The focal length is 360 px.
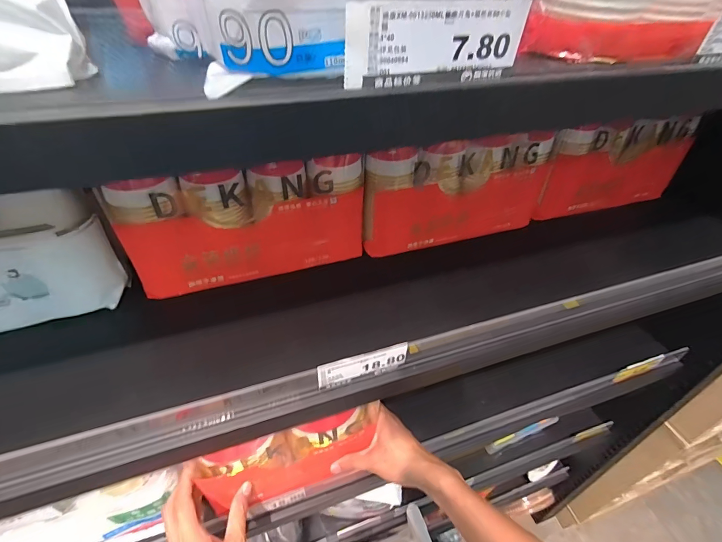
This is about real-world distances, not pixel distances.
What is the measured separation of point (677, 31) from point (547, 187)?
1.049ft

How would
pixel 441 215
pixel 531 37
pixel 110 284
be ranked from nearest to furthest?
1. pixel 531 37
2. pixel 110 284
3. pixel 441 215

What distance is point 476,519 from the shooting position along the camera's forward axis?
0.39 metres

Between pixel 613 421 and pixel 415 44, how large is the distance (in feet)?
3.48

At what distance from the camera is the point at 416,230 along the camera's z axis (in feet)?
1.62

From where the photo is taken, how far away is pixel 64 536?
19.27 inches

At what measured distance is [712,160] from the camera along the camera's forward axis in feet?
2.00

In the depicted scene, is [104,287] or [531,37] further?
[104,287]

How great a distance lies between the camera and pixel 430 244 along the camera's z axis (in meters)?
0.53

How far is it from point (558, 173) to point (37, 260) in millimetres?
667

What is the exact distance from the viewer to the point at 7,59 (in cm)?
15.0

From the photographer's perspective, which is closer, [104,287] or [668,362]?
[104,287]

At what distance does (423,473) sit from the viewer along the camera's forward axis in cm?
43.9

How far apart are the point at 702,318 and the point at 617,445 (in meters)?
0.46

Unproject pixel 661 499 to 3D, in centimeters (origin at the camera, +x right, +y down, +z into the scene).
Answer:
(108.6, 82.1, 131.4)

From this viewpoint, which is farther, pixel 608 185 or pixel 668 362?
pixel 668 362

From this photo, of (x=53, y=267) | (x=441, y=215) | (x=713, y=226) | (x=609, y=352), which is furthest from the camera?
(x=609, y=352)

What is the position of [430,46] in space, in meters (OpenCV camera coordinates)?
(0.036, -0.116, 0.184)

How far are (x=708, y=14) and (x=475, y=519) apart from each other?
485mm

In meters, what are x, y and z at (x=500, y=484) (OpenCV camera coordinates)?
(0.387, 0.590, 1.010)

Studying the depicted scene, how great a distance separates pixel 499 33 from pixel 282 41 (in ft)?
0.38

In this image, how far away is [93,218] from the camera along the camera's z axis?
38.7 cm

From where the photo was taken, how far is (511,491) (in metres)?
1.01
